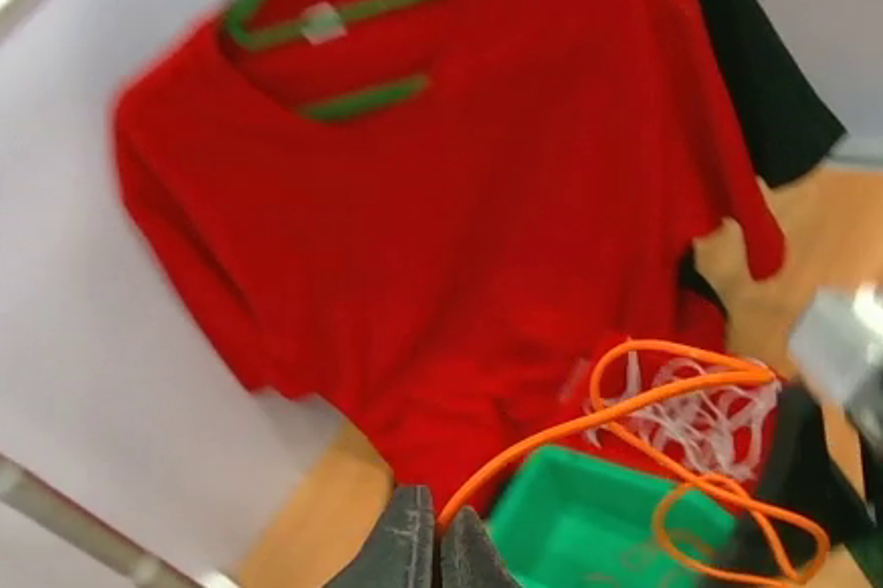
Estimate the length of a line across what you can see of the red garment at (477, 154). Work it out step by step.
Real size ≈ 46.5 cm
Endpoints: (211, 338), (695, 4)
Apparent size = √((695 - 211)² + (338 - 4)²) = 588 px
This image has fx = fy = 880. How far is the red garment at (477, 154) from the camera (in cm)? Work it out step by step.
Distance = focal length × real size / apparent size = 880 × 46.5 / 588 = 69.6 cm
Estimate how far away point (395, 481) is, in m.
0.839
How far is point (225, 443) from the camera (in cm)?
82.8
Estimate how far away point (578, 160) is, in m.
0.649
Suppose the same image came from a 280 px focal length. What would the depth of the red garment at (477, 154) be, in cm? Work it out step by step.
Distance = focal length × real size / apparent size = 280 × 46.5 / 588 = 22.1 cm
